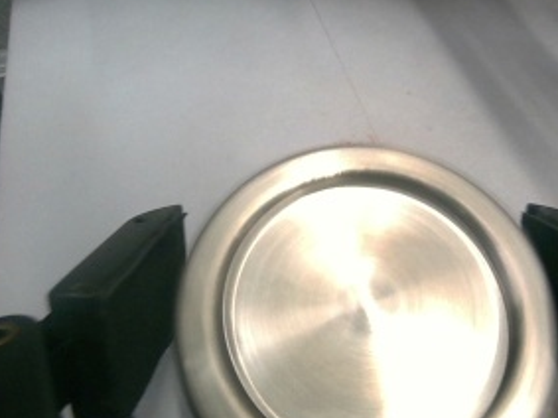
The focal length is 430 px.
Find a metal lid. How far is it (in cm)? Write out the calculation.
Location: (367, 326)
Edges: (180, 294), (547, 294)
Size in the image = 547 - 180 = 367 px
Physical size ≈ 6.3 cm
Depth = focal length * physical size / size in the image = 430 * 6.3 / 367 = 7.4 cm
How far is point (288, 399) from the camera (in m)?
0.065
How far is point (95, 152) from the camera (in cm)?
12.4
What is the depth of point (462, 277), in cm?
7.5
